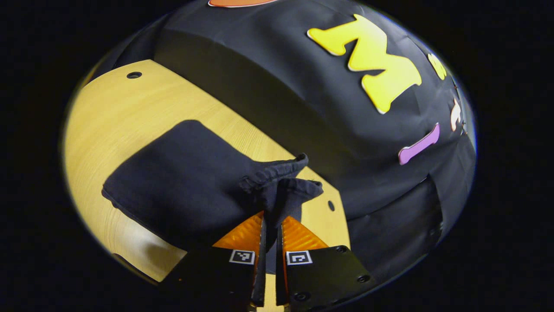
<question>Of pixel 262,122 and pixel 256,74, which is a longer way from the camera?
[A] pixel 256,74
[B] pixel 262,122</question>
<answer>[B] pixel 262,122</answer>
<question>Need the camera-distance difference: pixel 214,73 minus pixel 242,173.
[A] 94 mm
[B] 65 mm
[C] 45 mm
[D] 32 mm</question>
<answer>[B] 65 mm</answer>
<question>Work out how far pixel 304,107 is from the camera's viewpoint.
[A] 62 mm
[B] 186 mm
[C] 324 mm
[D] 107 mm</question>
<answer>[C] 324 mm</answer>
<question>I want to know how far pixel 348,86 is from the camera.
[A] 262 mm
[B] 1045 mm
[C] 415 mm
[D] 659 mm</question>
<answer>[A] 262 mm</answer>
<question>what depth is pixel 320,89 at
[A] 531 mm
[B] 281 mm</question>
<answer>[B] 281 mm</answer>
